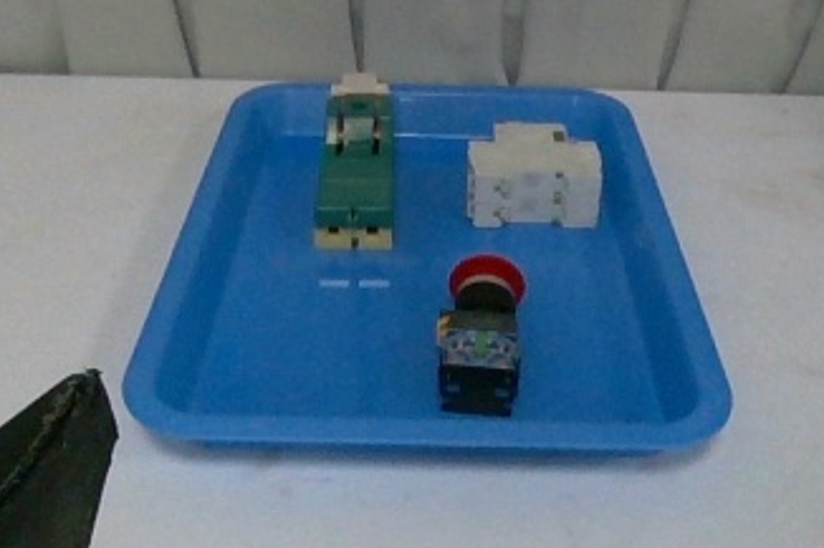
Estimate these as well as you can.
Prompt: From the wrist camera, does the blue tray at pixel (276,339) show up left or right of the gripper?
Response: Left.

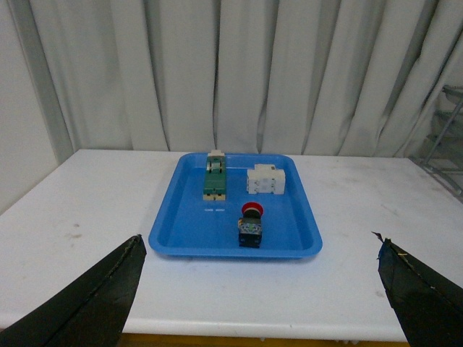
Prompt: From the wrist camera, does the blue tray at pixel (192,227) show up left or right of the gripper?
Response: Left.

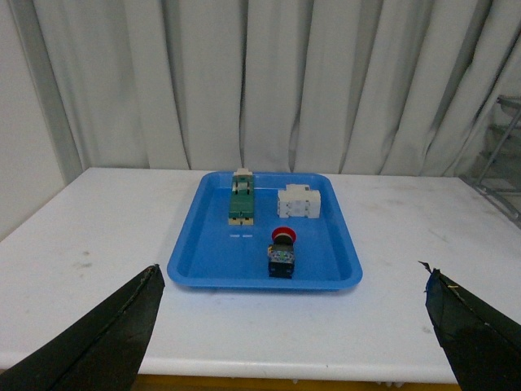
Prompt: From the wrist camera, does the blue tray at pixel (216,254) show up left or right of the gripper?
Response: Left.

